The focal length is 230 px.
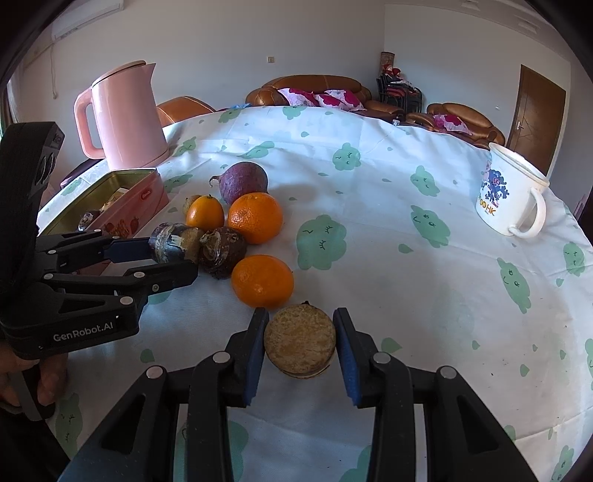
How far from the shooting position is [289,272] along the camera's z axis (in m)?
0.140

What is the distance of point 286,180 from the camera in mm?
270

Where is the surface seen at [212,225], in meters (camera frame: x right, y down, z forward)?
(-0.074, -0.026, 0.182)

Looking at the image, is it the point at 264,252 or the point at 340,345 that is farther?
the point at 264,252

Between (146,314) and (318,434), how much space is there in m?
0.144

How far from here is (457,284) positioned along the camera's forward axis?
15.6 centimetres

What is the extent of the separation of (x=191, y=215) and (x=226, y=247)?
58mm

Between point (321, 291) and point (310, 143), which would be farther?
point (310, 143)

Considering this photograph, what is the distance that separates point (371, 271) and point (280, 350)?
0.100 m

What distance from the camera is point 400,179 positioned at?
0.282m

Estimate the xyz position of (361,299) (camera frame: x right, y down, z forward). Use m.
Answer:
(0.043, 0.030, 0.151)

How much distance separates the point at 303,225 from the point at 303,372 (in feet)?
0.454

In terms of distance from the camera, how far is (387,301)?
0.149 m

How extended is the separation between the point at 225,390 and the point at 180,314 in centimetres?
10.1

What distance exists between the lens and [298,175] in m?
0.279

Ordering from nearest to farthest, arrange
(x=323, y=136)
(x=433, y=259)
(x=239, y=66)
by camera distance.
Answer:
1. (x=433, y=259)
2. (x=323, y=136)
3. (x=239, y=66)

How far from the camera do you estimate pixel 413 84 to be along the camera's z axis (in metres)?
2.800

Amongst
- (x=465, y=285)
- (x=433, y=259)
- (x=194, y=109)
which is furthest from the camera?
(x=194, y=109)

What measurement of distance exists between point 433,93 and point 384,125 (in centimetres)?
406.1

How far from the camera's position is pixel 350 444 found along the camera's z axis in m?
0.087

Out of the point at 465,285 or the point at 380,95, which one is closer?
the point at 465,285

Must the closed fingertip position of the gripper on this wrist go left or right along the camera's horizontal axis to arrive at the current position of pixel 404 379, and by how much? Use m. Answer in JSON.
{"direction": "right", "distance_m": 0.034}

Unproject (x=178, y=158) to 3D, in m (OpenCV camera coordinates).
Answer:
(-0.227, -0.182, 0.357)

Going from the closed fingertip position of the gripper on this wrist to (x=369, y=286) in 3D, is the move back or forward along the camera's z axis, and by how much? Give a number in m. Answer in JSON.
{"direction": "forward", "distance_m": 0.030}

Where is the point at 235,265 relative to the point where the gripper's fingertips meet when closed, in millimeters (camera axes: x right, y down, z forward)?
(-47, -29, 30)

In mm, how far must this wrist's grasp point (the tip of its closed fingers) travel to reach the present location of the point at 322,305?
25

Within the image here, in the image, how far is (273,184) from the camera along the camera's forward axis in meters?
0.261
